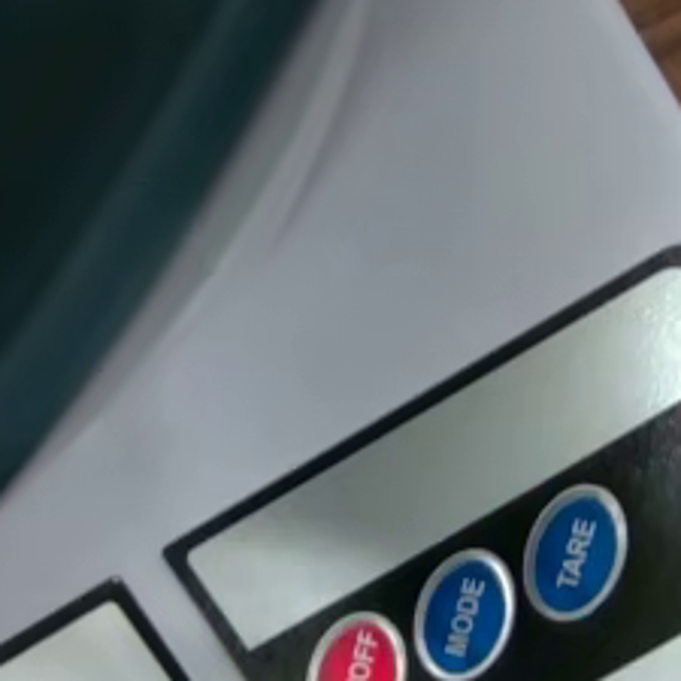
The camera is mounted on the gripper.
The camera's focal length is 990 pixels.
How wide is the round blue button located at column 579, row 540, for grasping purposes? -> 1.1 cm
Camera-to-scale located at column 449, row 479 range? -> 11.0 cm
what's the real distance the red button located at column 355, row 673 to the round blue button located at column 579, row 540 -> 3.0 cm
